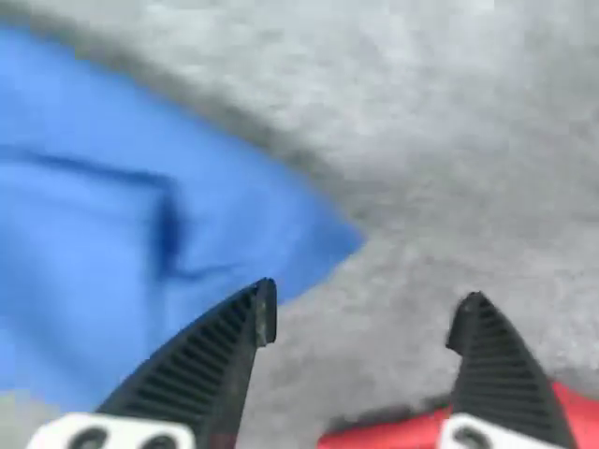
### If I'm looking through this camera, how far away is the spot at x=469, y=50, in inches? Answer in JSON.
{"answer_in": 5.4}

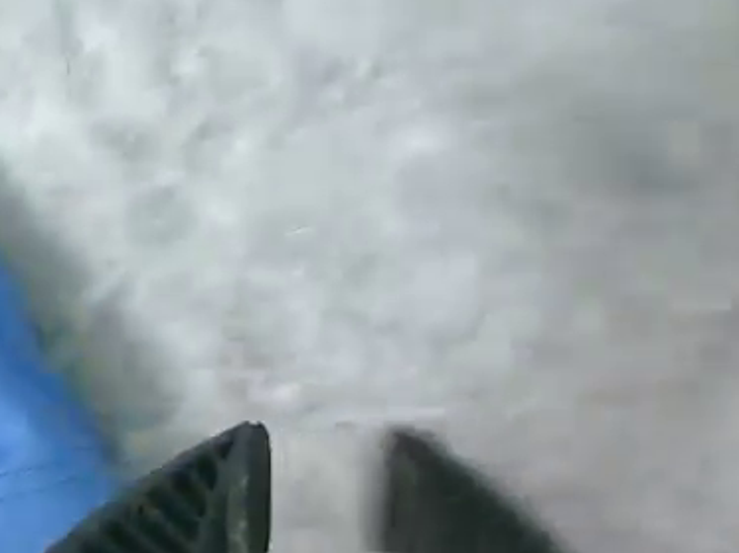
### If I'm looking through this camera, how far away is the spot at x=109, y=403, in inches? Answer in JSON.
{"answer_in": 8.5}

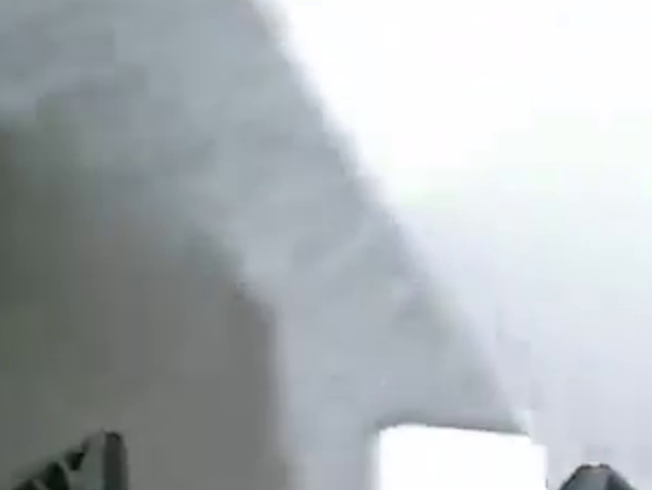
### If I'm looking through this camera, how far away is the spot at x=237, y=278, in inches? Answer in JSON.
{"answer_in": 13.2}

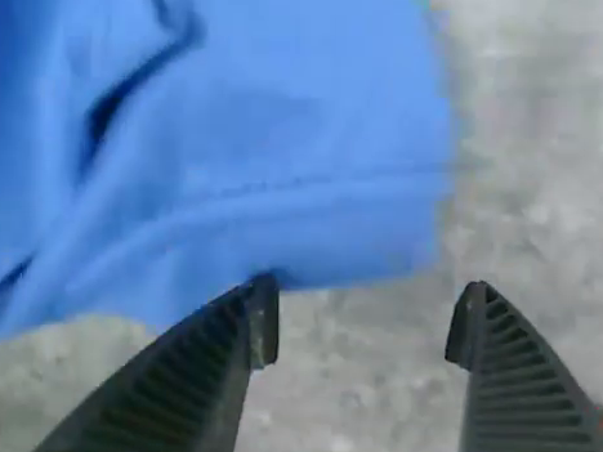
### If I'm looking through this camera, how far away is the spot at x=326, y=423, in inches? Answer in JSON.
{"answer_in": 7.7}

